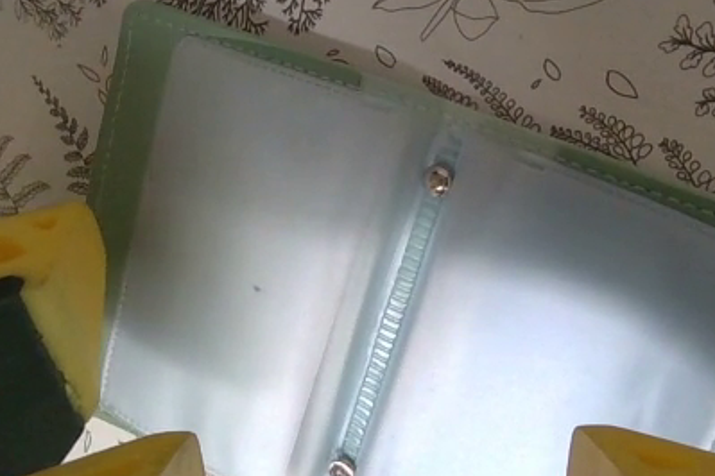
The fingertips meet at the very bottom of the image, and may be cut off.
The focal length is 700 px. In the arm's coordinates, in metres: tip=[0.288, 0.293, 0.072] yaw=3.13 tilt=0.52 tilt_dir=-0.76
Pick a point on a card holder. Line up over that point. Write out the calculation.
Card holder: at (379, 289)
Spot straight below the gripper: (491, 338)
Error right in the picture: about -0.024 m
Error up in the picture: about 0.010 m
Picture right, in the arm's axes = (cos(yaw), sin(yaw)) = (cos(3.13), sin(3.13)) = (-1.000, 0.012)
Picture up, in the arm's axes = (-sin(yaw), cos(yaw)) = (-0.012, -1.000)
Move = error right * picture right + error up * picture up = -0.024 * (-1.000, 0.012) + 0.010 * (-0.012, -1.000) = (0.024, -0.010) m
Target = tip + move = (0.288, 0.293) + (0.024, -0.010) = (0.312, 0.283) m
Distance to move = sqrt(0.024^2 + (-0.010)^2) = 0.026 m
Lined up already (within 0.02 m)? 0.026 >= 0.02, so no
